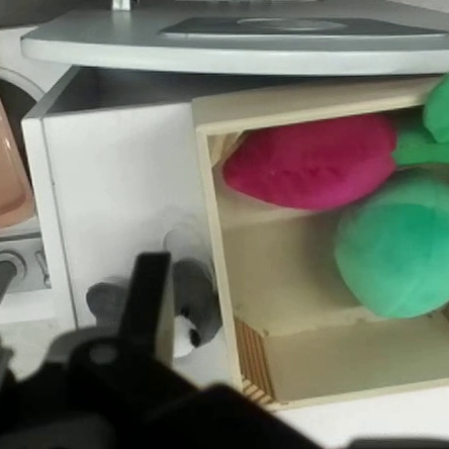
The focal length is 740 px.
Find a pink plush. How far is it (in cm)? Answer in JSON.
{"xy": [309, 166], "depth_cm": 30.4}
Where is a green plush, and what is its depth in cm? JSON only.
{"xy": [409, 237], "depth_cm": 30.9}
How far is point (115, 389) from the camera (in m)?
0.10
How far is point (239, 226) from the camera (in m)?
0.37
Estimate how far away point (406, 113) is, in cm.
31.0
